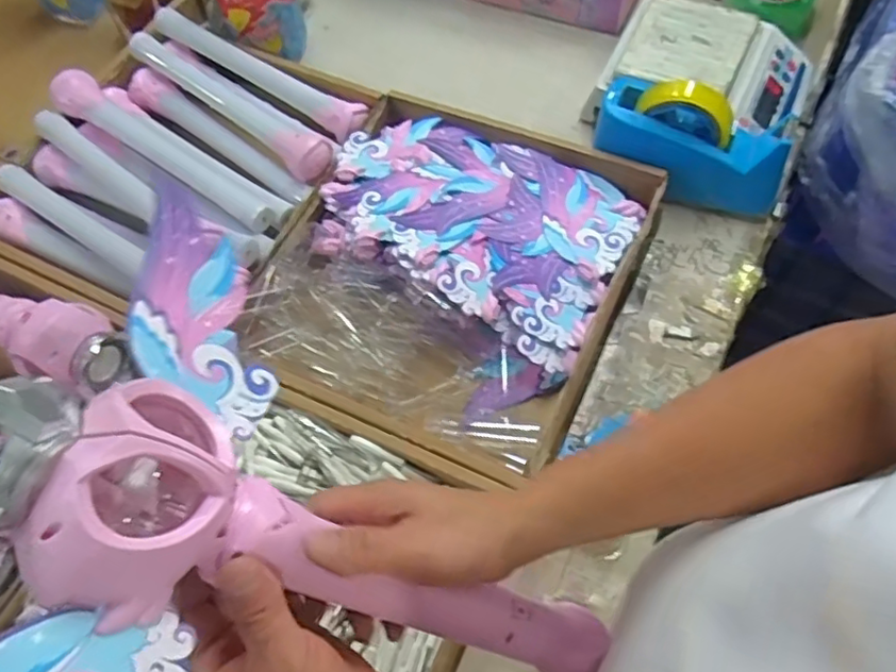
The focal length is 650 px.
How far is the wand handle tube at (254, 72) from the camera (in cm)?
80.8
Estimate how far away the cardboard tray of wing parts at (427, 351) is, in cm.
67.9
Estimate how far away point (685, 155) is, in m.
0.66
